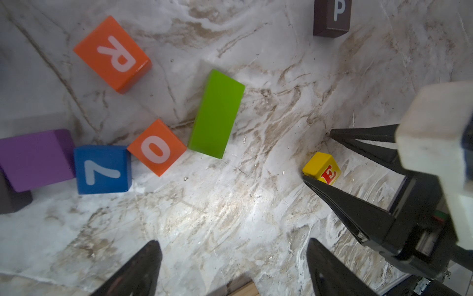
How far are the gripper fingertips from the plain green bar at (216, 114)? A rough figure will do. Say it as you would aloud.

Nine centimetres.

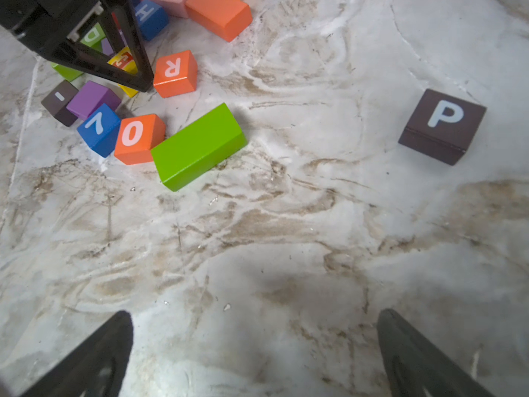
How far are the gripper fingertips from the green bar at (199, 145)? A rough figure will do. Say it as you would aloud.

Eleven centimetres.

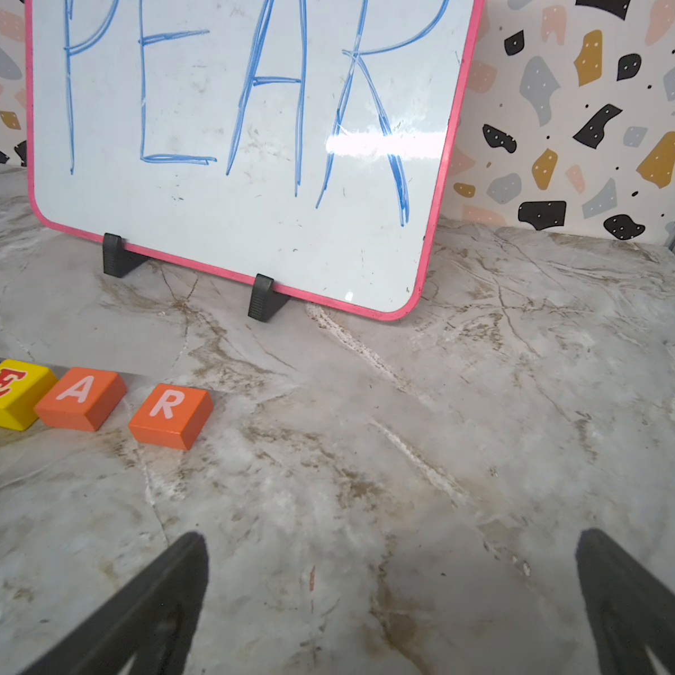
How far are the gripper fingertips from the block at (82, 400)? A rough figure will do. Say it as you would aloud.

Twenty-one centimetres.

